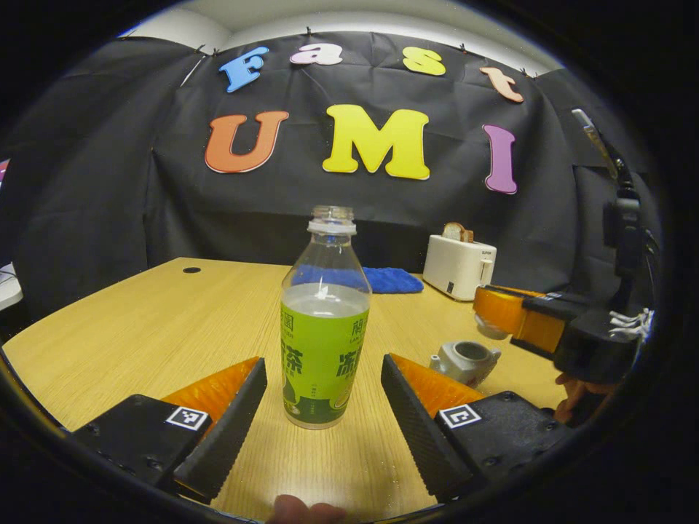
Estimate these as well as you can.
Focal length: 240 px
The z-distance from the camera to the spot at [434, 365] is 7.6 in.
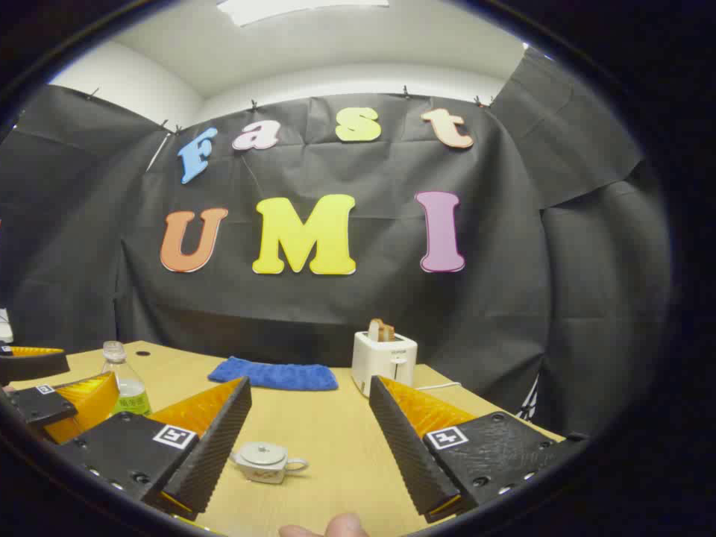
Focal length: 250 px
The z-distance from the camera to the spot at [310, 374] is 24.4 in.
